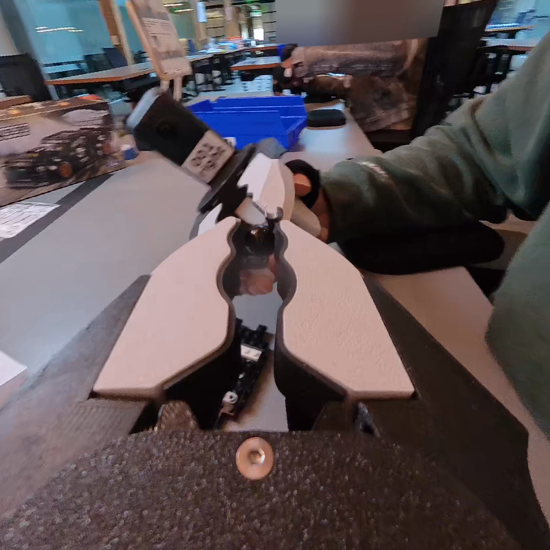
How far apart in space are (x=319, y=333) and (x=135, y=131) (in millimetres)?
220

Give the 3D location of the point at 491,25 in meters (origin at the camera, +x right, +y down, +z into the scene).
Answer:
(3.194, -3.751, 4.388)

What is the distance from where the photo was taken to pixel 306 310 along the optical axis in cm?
8.4

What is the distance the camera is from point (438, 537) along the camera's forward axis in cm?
4.6

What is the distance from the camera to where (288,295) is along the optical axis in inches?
3.56

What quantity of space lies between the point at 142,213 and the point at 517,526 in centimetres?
51.1

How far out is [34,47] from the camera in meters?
4.374

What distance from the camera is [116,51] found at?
3766mm

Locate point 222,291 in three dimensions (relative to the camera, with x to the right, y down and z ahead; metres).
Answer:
(-0.016, 0.004, 0.088)

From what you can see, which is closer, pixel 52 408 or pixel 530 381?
pixel 52 408

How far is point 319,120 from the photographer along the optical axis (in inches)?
33.91

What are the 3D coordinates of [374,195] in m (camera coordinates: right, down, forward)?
(0.105, -0.088, 0.329)

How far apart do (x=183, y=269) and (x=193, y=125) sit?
0.187m

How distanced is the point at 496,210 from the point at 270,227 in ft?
1.074

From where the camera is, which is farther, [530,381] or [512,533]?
[530,381]

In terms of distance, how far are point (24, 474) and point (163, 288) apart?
47 millimetres

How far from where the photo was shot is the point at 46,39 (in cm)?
443.2

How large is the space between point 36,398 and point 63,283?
1.139 feet

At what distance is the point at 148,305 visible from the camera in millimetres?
82

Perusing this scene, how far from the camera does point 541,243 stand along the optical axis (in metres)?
0.222
